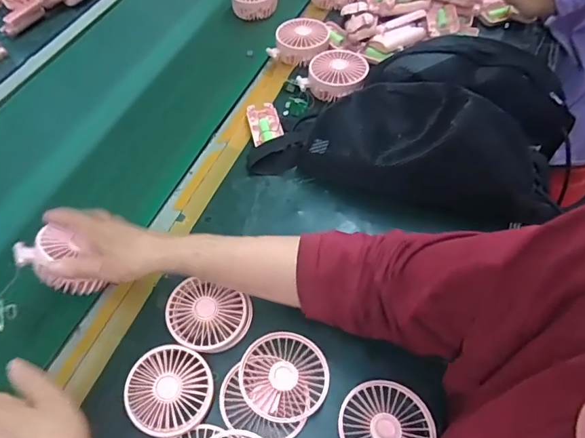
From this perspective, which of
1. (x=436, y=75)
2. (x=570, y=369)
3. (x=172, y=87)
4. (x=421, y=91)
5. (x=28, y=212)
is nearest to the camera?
(x=570, y=369)

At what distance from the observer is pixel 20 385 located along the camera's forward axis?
319 mm

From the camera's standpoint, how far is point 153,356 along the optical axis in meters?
0.425

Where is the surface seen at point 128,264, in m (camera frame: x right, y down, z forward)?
(-0.163, 0.045, 0.404)

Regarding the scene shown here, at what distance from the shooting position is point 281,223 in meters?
0.554

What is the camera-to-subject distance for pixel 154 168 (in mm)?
777

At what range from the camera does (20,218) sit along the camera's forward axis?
2.173 ft

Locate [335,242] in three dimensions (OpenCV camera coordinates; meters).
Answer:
(0.040, 0.024, 0.419)

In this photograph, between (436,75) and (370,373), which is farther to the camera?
(436,75)

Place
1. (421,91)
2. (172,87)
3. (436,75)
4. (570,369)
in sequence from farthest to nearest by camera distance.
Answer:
(172,87)
(436,75)
(421,91)
(570,369)

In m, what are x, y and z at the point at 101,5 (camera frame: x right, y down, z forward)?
(-0.426, -0.472, 0.933)

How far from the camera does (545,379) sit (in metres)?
0.242

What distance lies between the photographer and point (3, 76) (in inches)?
30.52

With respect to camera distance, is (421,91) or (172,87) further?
(172,87)

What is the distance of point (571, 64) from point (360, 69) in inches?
14.98

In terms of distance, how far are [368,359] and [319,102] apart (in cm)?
39.5

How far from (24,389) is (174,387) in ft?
0.449

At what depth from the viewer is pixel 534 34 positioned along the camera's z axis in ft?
2.513

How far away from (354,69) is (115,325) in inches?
19.17

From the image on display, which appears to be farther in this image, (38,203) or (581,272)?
(38,203)

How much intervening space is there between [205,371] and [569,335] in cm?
31.0

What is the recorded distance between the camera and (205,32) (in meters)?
0.813

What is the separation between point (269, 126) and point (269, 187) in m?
0.108
